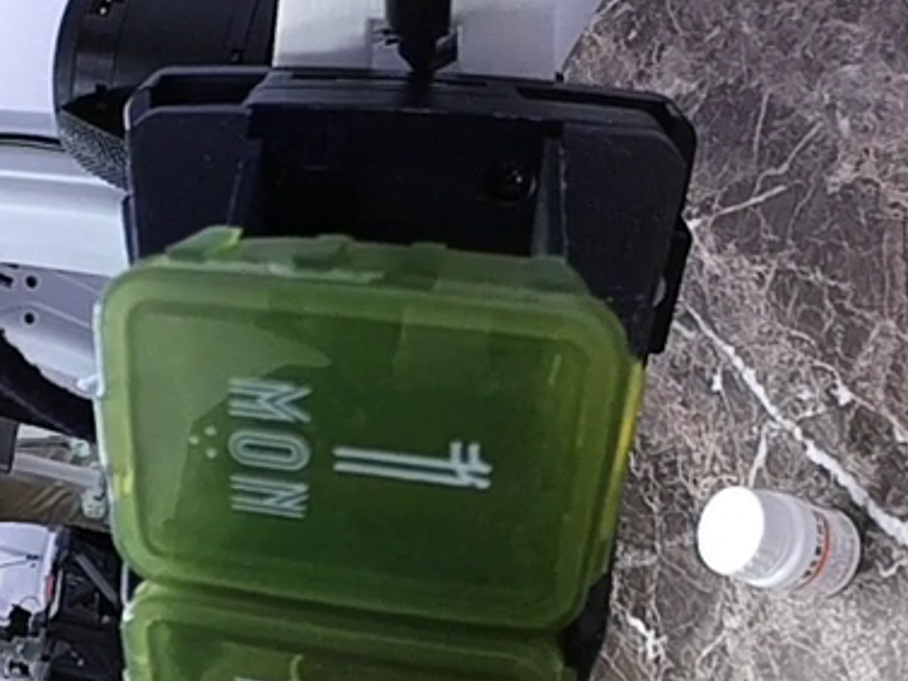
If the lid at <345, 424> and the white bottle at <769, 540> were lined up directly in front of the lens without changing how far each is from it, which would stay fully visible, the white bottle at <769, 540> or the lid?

the lid

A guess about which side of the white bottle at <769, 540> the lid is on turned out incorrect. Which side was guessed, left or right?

right

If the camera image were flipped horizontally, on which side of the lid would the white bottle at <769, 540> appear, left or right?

left

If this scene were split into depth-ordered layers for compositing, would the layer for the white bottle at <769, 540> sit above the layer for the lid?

no

